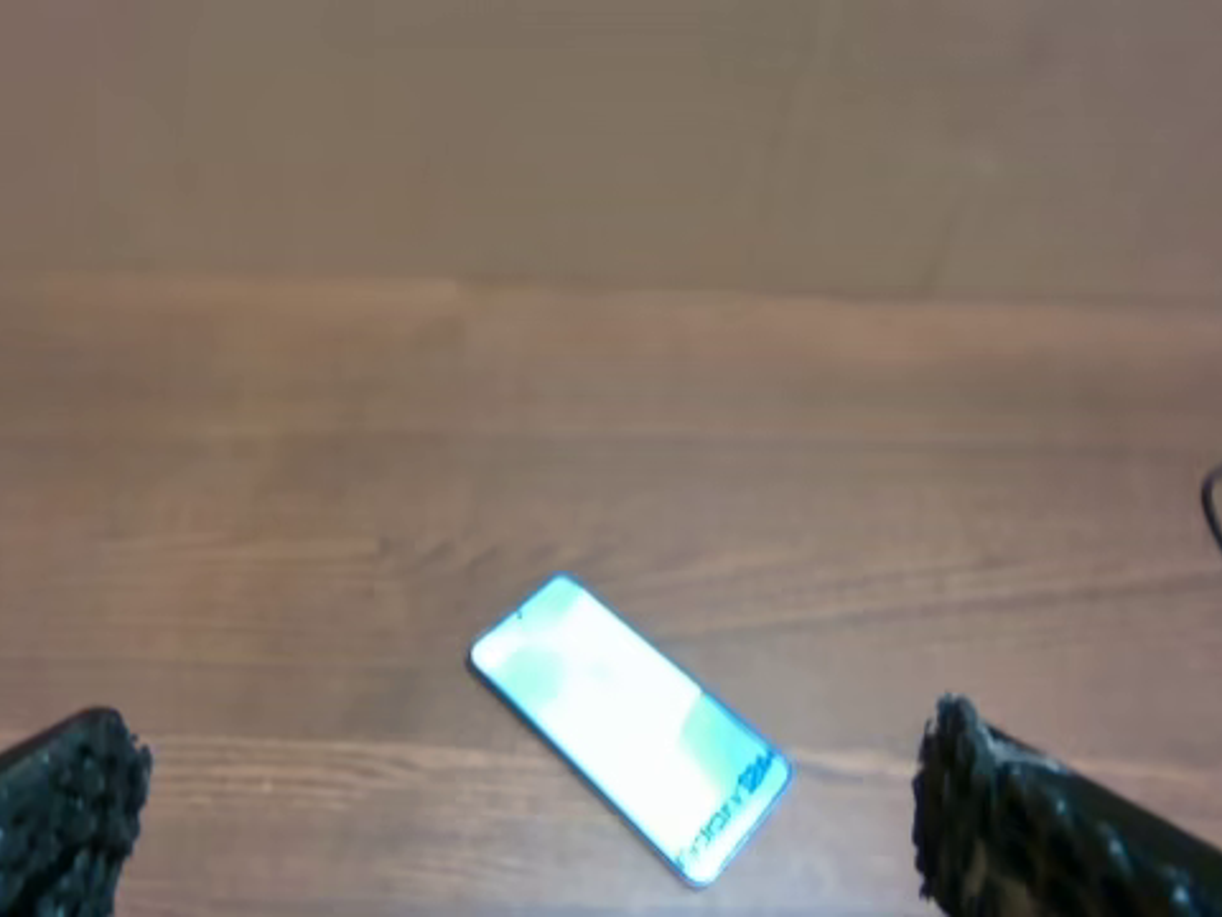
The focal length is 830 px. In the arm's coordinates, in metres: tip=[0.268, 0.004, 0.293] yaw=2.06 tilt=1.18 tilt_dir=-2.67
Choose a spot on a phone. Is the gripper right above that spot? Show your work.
Phone: at (681, 765)
Where the gripper would land: below the picture
Offset right in the picture ≈ 0.084 m
Offset up in the picture ≈ 0.114 m
Picture right, in the arm's axes = (cos(yaw), sin(yaw)) = (cos(2.06), sin(2.06)) = (-0.470, 0.883)
Picture up, in the arm's axes = (-sin(yaw), cos(yaw)) = (-0.883, -0.470)
Move = offset right · picture right + offset up · picture up = 0.084 · (-0.470, 0.883) + 0.114 · (-0.883, -0.470) = (-0.140, 0.021) m
Goal = tip + move = (0.268, 0.004) + (-0.140, 0.021) = (0.128, 0.025) m
Length of the move = √((-0.140)² + 0.021²) = 0.142 m
Lined up (within 0.02 m)? 0.142 ≥ 0.02, so no
